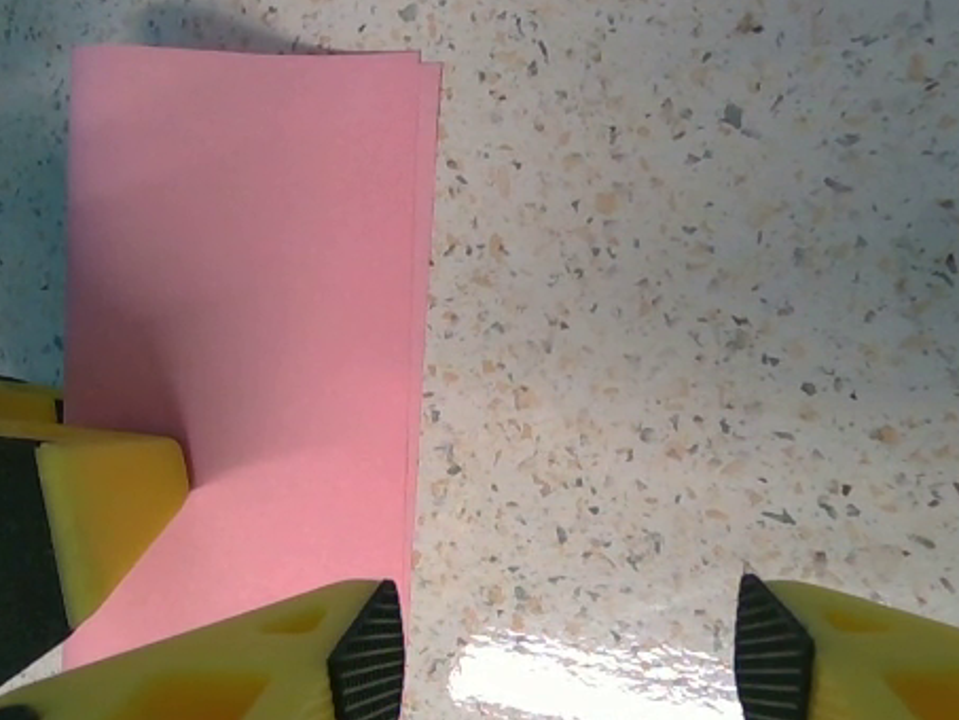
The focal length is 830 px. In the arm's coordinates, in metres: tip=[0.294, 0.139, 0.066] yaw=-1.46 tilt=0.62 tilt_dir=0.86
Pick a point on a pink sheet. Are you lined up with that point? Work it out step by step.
Pink sheet: pixel (250, 189)
Going straight down, the gripper lands at: (713, 503)
Gap right in the image ≈ -0.103 m
Gap up in the image ≈ 0.061 m
Image right, in the arm's axes = (cos(yaw), sin(yaw)) = (cos(-1.46), sin(-1.46)) = (0.111, -0.994)
Image up, in the arm's axes = (-sin(yaw), cos(yaw)) = (0.994, 0.111)
Move = gap right * image right + gap up * image up = -0.103 * (0.111, -0.994) + 0.061 * (0.994, 0.111) = (0.049, 0.109) m
Target = tip + move = (0.294, 0.139) + (0.049, 0.109) = (0.343, 0.248) m
Length of the move = sqrt(0.049^2 + 0.109^2) = 0.120 m
Lined up (within 0.02 m)? 0.120 >= 0.02, so no
